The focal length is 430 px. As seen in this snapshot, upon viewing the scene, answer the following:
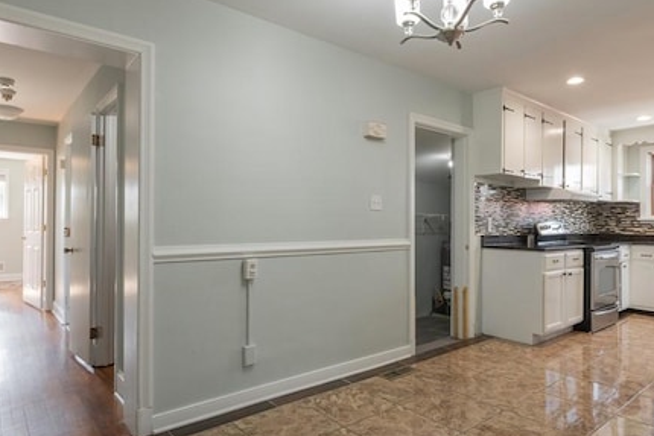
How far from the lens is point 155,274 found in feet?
7.81

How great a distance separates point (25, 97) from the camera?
178 inches

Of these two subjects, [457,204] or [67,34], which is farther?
[457,204]

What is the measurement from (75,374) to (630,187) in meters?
6.76

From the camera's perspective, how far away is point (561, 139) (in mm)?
4749

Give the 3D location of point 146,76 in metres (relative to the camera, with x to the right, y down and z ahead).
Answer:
(-0.95, -0.75, 2.36)

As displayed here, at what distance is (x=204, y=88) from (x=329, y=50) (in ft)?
3.38

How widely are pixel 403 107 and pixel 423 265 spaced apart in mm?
2333

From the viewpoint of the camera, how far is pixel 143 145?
235 cm

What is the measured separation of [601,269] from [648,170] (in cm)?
219

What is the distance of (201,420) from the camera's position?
8.19 ft

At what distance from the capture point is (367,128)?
331 centimetres

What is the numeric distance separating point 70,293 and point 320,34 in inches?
122

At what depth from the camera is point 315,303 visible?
9.98 ft

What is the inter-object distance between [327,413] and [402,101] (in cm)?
246

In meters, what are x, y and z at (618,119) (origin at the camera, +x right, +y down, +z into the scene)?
(3.57, -1.21, 5.08)

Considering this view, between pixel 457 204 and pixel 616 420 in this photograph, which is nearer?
pixel 616 420

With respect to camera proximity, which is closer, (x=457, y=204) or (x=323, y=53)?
(x=323, y=53)

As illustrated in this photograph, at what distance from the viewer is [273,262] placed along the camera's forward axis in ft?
9.26

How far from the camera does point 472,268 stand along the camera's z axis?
13.7 ft

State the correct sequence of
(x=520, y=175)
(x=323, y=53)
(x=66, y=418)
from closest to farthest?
(x=66, y=418) → (x=323, y=53) → (x=520, y=175)

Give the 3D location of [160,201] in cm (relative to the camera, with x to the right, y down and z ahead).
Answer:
(-90, -9, 240)

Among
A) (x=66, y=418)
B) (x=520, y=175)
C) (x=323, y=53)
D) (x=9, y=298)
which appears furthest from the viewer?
(x=9, y=298)
